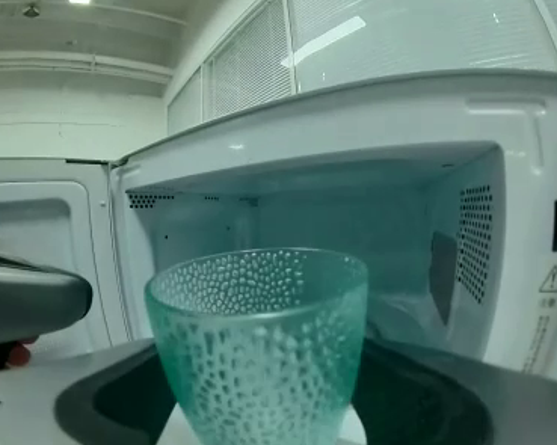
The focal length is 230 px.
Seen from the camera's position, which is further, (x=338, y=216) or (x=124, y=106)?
(x=124, y=106)

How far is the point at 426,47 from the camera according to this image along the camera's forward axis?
622mm

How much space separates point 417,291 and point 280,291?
297 millimetres

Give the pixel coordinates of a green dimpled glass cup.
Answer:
[261,359]

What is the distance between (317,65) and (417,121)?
1.14 m

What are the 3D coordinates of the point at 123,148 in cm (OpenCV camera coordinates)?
(-191.3, -93.6, 240.6)

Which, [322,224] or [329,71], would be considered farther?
[329,71]

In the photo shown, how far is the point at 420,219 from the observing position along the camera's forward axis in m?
0.29

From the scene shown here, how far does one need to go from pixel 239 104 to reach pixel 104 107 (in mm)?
2147

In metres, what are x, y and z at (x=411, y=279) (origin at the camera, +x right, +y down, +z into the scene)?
(0.197, 0.083, 0.308)

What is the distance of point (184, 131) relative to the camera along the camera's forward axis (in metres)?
0.15

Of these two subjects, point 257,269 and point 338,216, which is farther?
point 338,216

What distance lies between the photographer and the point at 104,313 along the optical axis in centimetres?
18.1

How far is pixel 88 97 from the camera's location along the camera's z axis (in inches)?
83.17

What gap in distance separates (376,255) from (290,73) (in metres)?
1.15

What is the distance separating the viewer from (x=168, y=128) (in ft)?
8.62

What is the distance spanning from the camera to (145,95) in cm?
254.9

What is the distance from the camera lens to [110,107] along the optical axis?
90.33 inches
